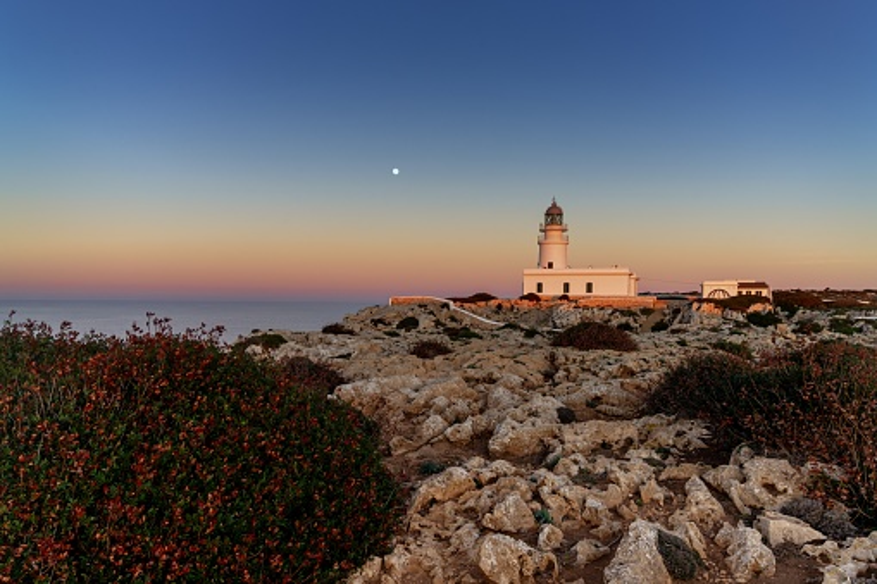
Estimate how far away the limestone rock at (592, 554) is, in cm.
474.6
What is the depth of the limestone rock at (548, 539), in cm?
494.5
